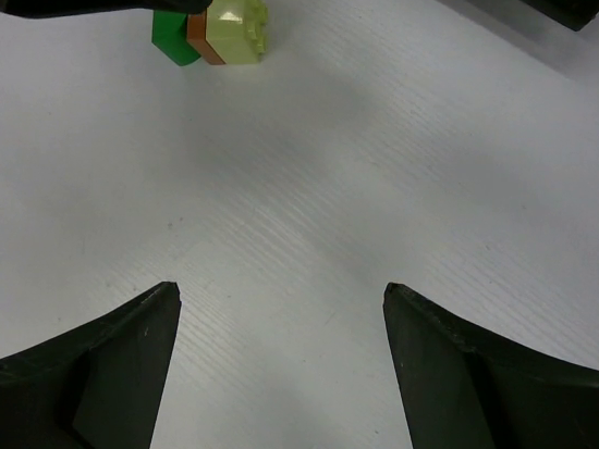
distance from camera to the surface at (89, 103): 251 millimetres
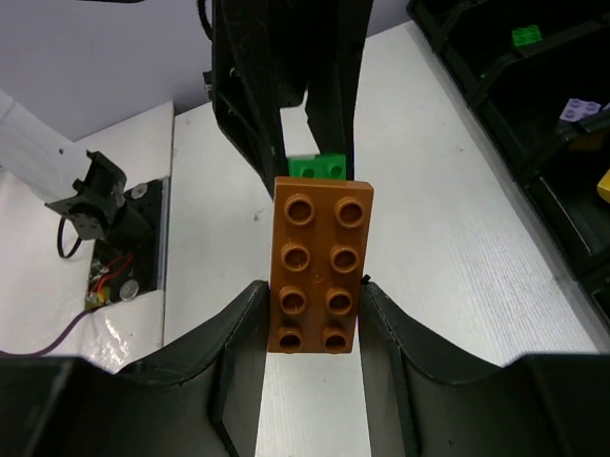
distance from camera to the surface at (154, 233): 599 millimetres
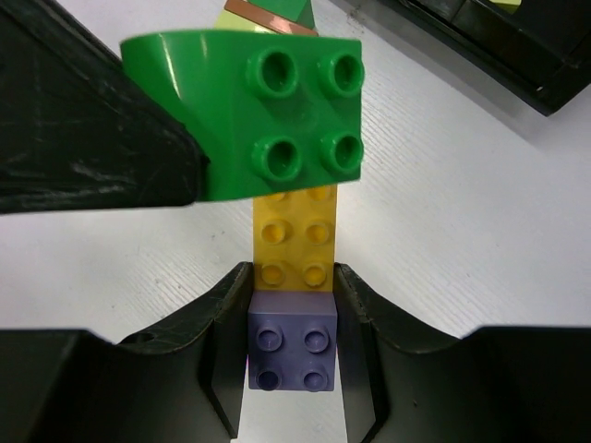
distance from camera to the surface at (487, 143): 227 millimetres
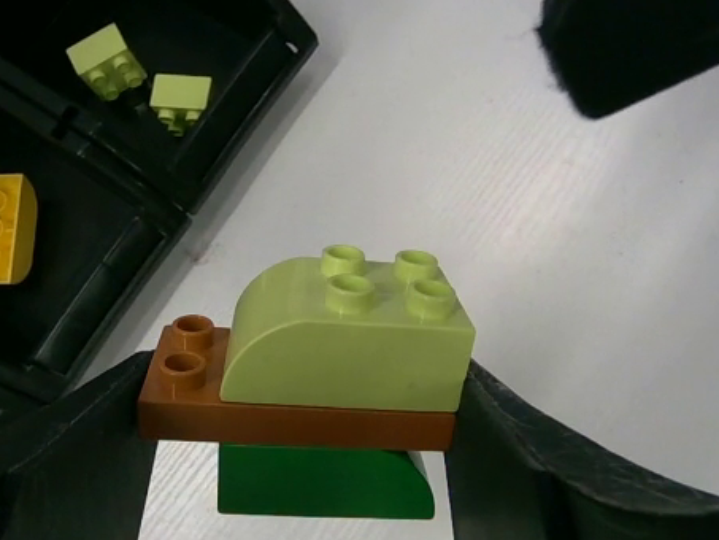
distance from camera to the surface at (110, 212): 355 millimetres
